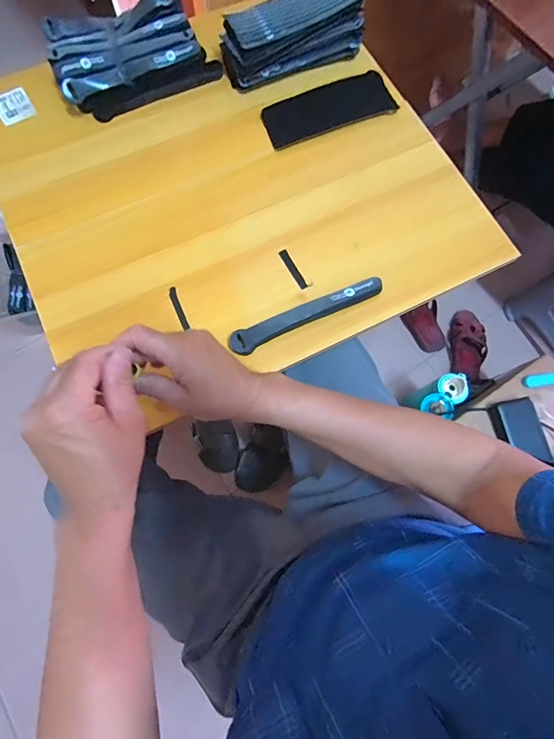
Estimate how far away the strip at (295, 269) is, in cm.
49.5
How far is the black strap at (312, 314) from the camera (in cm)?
46.0
